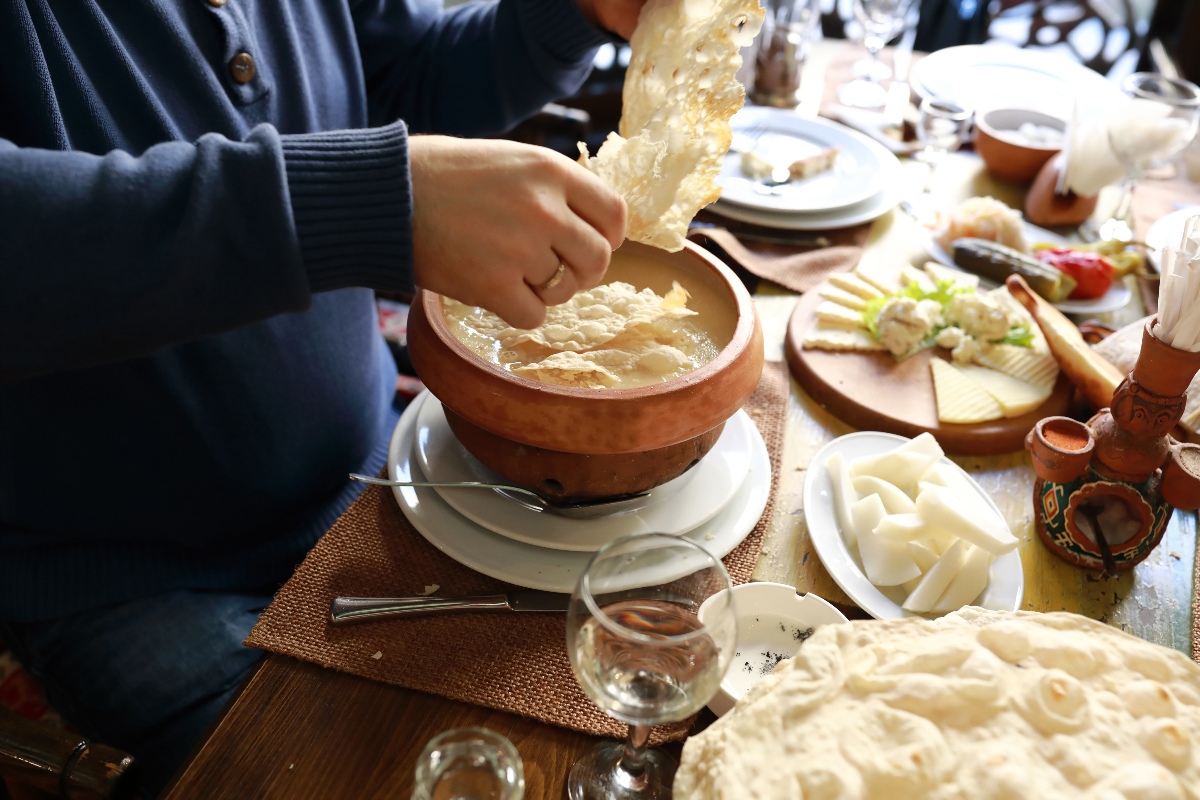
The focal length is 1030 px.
Q: Work out how long the silver spoon seen at (x=535, y=502) is. (in centimetres) Format: JSON
A: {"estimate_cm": 20.0}
Q: Before I go further, how long is the white plate under pot seen at (x=543, y=558), in centimetres? Format: JSON
A: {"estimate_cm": 23.5}
Q: How far away from the viewer does the stacked white plate seen at (x=564, y=539) sit, in centimetres? Format: JSON
A: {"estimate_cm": 68.3}
Q: Can you tell whether the terracotta bowl seen at (x=593, y=411) is broader than 25 cm? Format: JSON
A: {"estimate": false}
Q: How long does the stacked white plate seen at (x=564, y=539) measure from end to end, in centimetres? Format: JSON
A: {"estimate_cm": 25.2}
